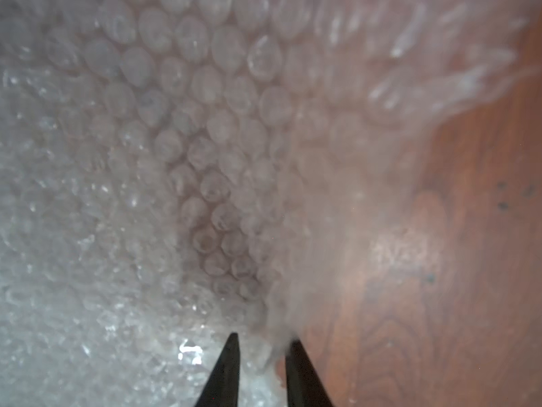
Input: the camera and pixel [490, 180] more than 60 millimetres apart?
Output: Yes
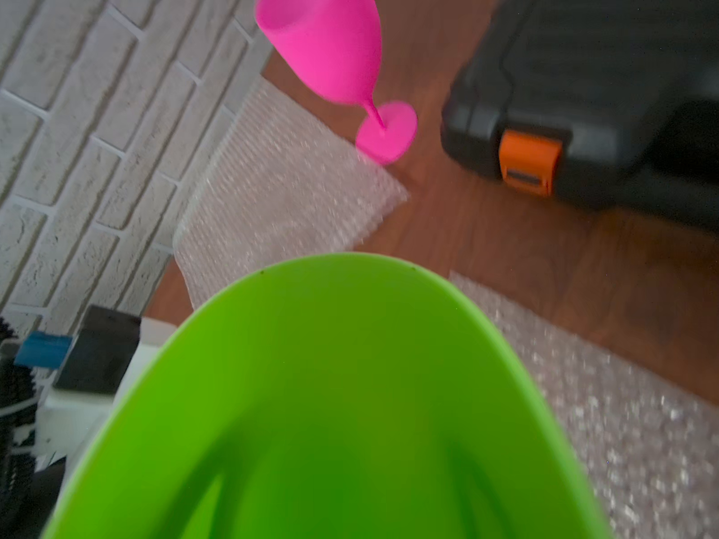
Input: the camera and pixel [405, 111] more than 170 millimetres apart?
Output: Yes
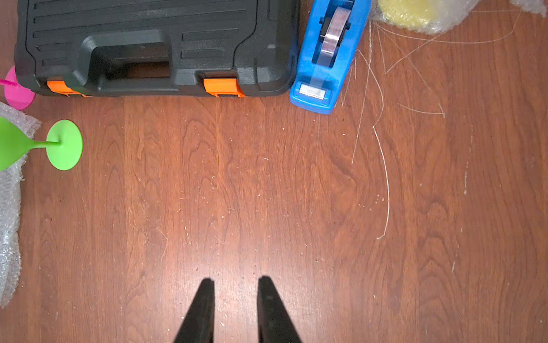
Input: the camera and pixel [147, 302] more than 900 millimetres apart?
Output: No
